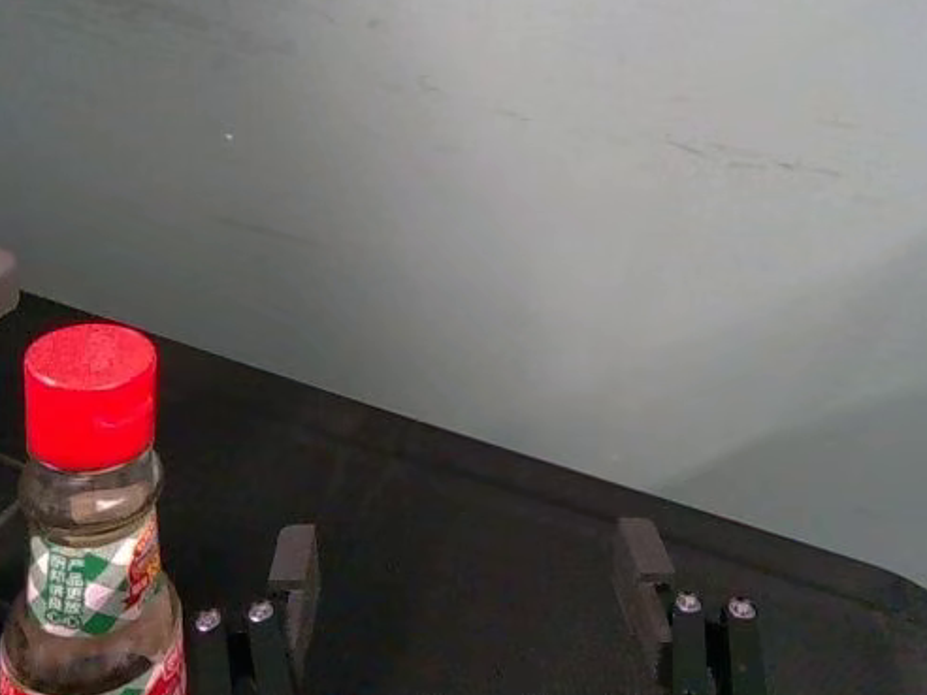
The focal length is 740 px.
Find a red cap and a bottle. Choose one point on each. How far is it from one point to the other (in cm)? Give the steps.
Red cap: at (87, 373), depth ≈ 16.8 cm
Bottle: at (91, 637), depth ≈ 19.2 cm
Gap in the image plane ≈ 7.3 cm
Depth gap = 19.2 - 16.8 = 2.4 cm
Distance = sqrt(gap in the image plane^2 + depth gap^2) = sqrt(7.3^2 + 2.4^2) = 7.7 cm
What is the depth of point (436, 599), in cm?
33.1
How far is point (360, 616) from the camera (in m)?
0.32
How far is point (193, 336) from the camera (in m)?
0.85
